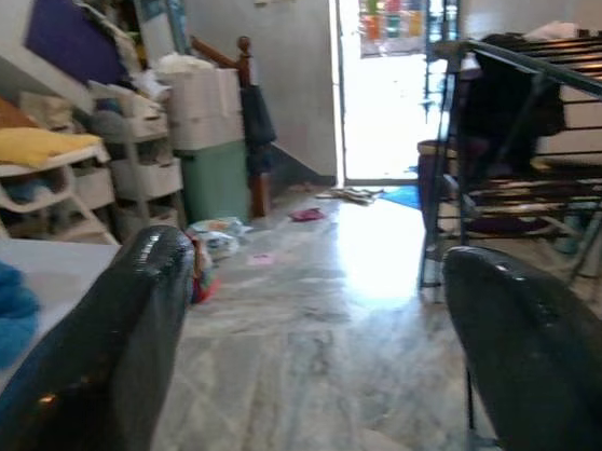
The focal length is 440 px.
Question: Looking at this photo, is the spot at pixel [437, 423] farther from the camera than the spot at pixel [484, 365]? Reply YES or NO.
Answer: YES

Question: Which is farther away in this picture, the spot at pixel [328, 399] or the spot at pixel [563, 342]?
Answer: the spot at pixel [328, 399]

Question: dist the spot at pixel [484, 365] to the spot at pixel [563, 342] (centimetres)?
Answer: 2.2 centimetres

